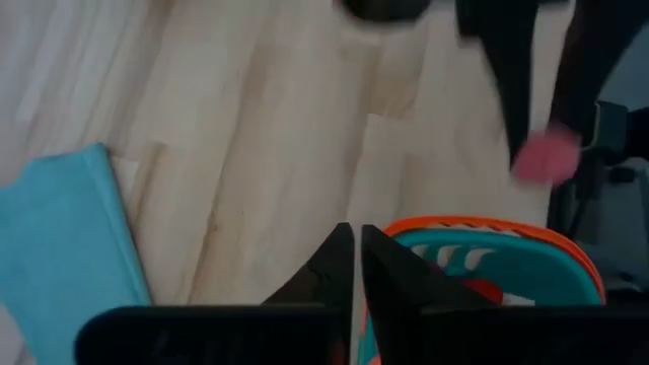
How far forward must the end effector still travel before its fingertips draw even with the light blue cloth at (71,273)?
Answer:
18.3 cm
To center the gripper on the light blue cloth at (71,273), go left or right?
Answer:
left
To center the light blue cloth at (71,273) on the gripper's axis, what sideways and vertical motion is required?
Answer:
left by 27.0 cm; down by 14.1 cm
